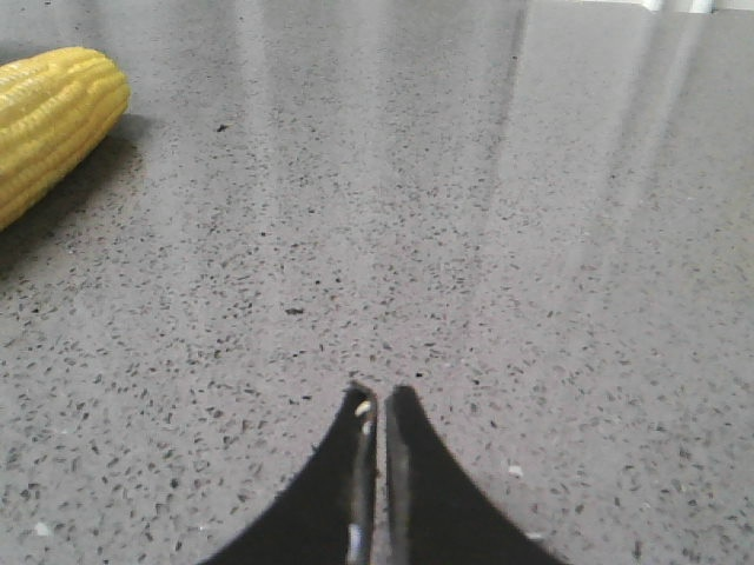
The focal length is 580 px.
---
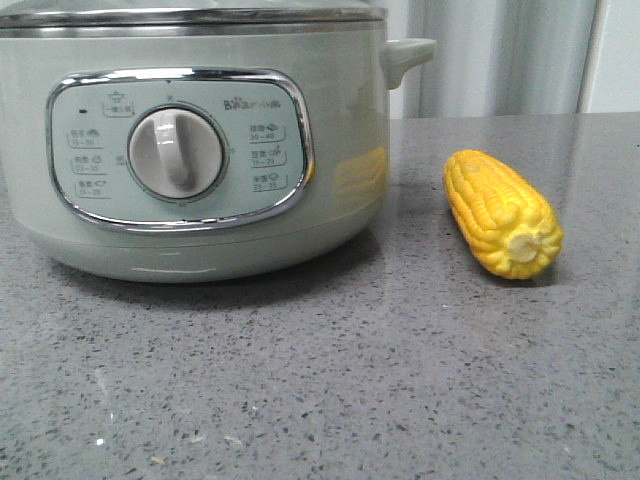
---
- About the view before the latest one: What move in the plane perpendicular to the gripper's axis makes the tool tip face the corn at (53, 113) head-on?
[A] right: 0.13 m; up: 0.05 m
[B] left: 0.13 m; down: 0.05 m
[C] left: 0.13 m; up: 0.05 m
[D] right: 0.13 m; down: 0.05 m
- C
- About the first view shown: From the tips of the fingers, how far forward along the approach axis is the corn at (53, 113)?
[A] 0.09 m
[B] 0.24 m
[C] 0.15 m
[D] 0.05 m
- C
